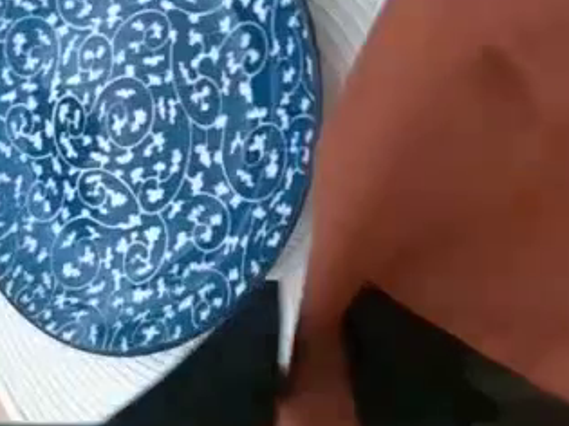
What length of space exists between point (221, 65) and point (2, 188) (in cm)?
13.6

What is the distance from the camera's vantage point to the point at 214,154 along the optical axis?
0.799 feet

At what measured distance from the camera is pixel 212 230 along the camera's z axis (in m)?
0.243

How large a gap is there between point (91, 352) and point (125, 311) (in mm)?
24

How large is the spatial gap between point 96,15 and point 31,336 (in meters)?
0.167

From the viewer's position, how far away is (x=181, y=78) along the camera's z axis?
25.1 centimetres

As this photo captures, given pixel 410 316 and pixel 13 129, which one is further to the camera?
pixel 13 129

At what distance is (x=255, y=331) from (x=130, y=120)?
0.203 metres

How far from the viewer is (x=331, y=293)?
3.90 inches

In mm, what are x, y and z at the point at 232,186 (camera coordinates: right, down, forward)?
(-22, -11, 239)

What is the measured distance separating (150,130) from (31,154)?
73 mm

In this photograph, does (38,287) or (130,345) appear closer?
(130,345)

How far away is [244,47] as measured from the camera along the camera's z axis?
0.774ft

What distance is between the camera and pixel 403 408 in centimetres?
7.4

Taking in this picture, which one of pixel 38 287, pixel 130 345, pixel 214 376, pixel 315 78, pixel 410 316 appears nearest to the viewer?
pixel 214 376

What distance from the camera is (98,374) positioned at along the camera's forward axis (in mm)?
280

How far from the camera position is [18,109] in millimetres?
289

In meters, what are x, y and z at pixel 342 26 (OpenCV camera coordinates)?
(0.022, -0.073, 0.226)

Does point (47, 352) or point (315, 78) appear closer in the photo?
point (315, 78)

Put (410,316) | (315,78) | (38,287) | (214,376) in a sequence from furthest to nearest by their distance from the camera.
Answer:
(38,287), (315,78), (410,316), (214,376)

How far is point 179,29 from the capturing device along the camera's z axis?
0.252 m

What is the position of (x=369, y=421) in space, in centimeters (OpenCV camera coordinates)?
(1.2, 3.1, 8.7)

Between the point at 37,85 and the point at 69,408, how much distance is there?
0.163 meters
